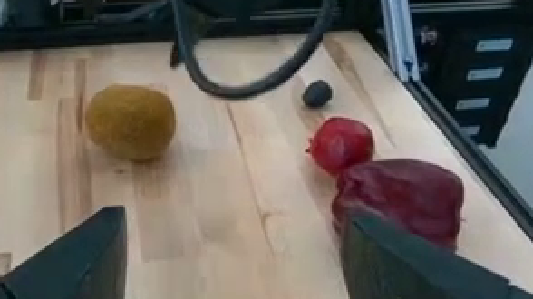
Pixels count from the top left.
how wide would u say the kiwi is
2.8 in
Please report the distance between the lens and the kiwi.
17.7 in
